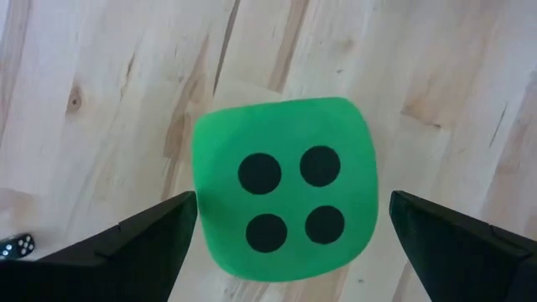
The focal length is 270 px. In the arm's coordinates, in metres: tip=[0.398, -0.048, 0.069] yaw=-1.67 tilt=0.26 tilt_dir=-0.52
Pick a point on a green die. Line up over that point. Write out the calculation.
Green die: pixel (284, 185)
Spot straight below the gripper: (296, 200)
Error right in the picture ≈ -0.005 m
Error up in the picture ≈ 0.007 m
Picture right, in the arm's axes = (cos(yaw), sin(yaw)) = (cos(-1.67), sin(-1.67)) = (-0.099, -0.995)
Picture up, in the arm's axes = (-sin(yaw), cos(yaw)) = (0.995, -0.099)
Move = error right * picture right + error up * picture up = -0.005 * (-0.099, -0.995) + 0.007 * (0.995, -0.099) = (0.007, 0.004) m
Goal = tip + move = (0.398, -0.048) + (0.007, 0.004) = (0.405, -0.044) m
Distance to move = sqrt(0.007^2 + 0.004^2) = 0.008 m
Lined up before the move (within 0.02 m)? 0.008 < 0.02, so yes
